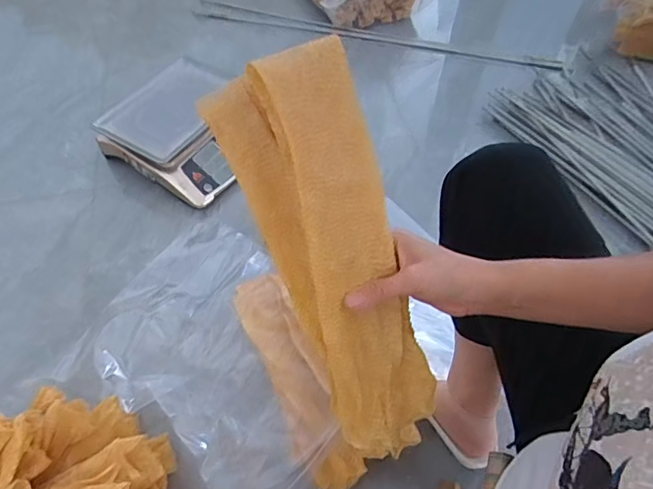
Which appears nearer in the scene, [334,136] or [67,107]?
[334,136]

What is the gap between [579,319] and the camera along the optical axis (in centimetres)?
40.4

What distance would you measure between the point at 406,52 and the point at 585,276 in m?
1.18

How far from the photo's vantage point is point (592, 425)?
1.065ft

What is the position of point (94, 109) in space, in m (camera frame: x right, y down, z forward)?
(-0.639, -0.373, 1.232)

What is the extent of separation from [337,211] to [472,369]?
0.38 m

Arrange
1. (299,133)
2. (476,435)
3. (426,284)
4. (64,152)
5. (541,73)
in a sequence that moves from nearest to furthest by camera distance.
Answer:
(299,133) → (426,284) → (476,435) → (64,152) → (541,73)

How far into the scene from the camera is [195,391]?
0.72 m

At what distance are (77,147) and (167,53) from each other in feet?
1.41

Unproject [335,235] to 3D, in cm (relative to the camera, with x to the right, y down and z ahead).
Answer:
(0.6, -0.7, 37.1)

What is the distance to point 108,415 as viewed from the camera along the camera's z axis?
0.64 metres

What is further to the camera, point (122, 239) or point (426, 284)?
point (122, 239)

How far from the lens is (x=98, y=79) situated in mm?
1303

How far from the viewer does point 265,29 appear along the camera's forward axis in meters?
1.42

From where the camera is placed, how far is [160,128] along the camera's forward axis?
1035mm

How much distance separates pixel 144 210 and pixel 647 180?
1.10 m

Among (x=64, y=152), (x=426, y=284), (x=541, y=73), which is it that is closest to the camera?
(x=426, y=284)

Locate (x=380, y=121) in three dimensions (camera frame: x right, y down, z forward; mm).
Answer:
(137, -316, 1197)

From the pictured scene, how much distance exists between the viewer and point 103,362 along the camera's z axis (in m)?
0.78

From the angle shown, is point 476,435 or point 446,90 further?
point 446,90

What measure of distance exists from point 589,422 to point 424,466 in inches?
18.41

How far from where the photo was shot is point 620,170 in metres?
1.05

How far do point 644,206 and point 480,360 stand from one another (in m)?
0.61
